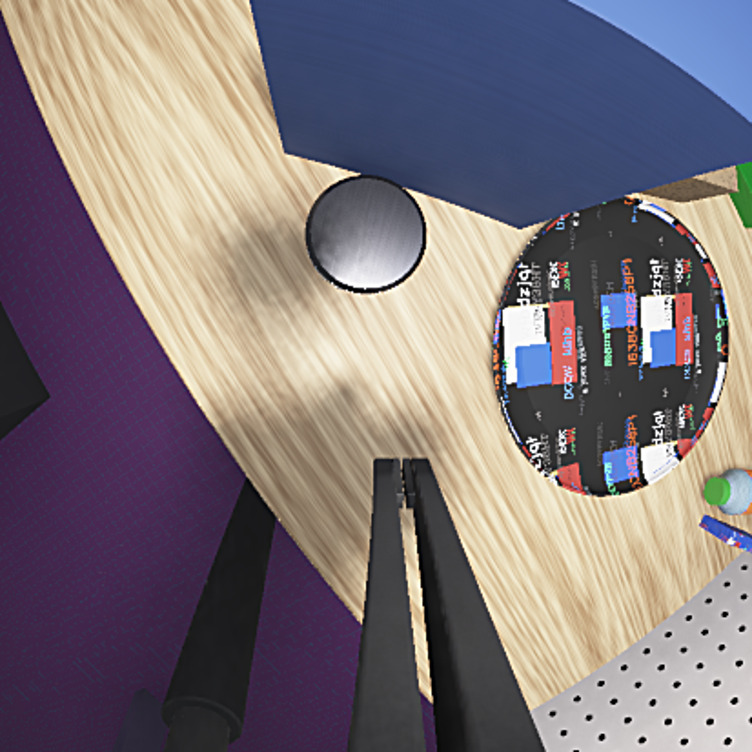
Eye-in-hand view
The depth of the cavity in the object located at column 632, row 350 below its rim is 1.6cm.
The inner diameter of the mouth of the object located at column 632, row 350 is 26.2cm.
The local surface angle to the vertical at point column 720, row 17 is 90°.
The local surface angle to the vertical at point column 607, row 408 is 90°.
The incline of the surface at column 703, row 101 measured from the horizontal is 90°.
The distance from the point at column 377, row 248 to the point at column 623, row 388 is 25.5cm.
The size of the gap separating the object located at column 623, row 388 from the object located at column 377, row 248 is 6.9cm.
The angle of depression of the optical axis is 79°.
